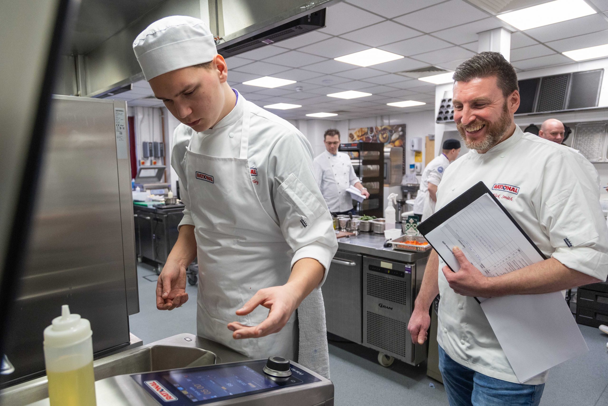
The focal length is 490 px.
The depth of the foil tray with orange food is 9 ft.
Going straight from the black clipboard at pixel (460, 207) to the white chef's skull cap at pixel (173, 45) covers 3 ft.
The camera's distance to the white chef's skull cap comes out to 4 ft.
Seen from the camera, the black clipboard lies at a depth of 4 ft.
